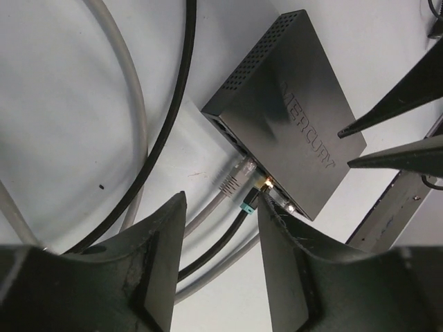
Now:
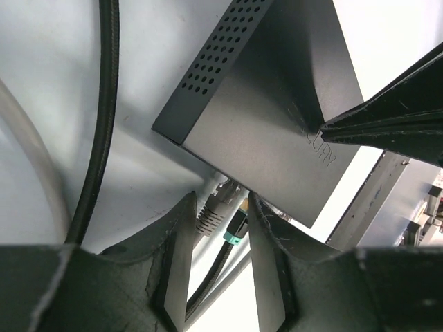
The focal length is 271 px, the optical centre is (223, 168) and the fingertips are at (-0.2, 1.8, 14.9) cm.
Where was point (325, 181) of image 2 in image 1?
[325, 180]
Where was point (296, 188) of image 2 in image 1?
[300, 180]
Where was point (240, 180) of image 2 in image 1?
[255, 157]
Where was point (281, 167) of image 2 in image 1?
[286, 156]
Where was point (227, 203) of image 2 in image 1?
[245, 174]
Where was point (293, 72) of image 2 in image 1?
[294, 87]
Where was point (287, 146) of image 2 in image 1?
[291, 140]
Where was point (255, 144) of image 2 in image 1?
[267, 131]
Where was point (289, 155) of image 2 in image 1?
[293, 148]
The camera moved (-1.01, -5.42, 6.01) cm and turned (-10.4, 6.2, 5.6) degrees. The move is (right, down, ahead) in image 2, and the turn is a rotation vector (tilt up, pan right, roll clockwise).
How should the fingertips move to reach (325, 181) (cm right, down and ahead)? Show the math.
Match in image 1: (325, 180)
Lens distortion: small
With the camera's turn undone = (325, 180) rotated by (10.4, -6.2, -5.6) degrees = (292, 123)
Shift in y = 123 - 181 = -58 px
Pixels from centre = 123 - 168 = -45 px
Depth = (focal length * move down - pixels from centre * move ahead) / shift = (271 * (-5.42) - (-45) * 6.01) / (-58) = (-1468.82 - (-270.45)) / (-58) = -1198.37 / (-58) = 20.7 cm
Right of the camera = (x - centre x) * depth / focal length = (325 - 223) * 20.7 / 271 = 7.8 cm
Down from the camera = (y - centre y) * depth / focal length = (181 - 168) * 20.7 / 271 = 1.0 cm
Offset = (right, down, depth) - fingertips = (7.8, 1.0, 20.7) - (-0.2, 1.8, 14.9) = (8.0, -0.8, 5.8) cm
Is that point where the fingertips would close? no
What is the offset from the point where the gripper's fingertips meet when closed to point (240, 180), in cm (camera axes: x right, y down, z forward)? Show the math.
Match in image 1: (255, 157)
Lens distortion: small
With the camera's turn undone = (255, 157) rotated by (10.4, -6.2, -5.6) degrees = (222, 105)
Shift in y = 105 - 180 = -75 px
Pixels from centre = 105 - 168 = -63 px
Depth = (focal length * move down - pixels from centre * move ahead) / shift = (271 * (-5.42) - (-63) * 6.01) / (-75) = (-1468.82 - (-378.63)) / (-75) = -1090.19 / (-75) = 14.5 cm
Right of the camera = (x - centre x) * depth / focal length = (240 - 223) * 14.5 / 271 = 0.9 cm
Down from the camera = (y - centre y) * depth / focal length = (180 - 168) * 14.5 / 271 = 0.6 cm
Offset = (right, down, depth) - fingertips = (0.9, 0.6, 14.5) - (-0.2, 1.8, 14.9) = (1.1, -1.2, -0.4) cm
Is that point where the fingertips would close? maybe
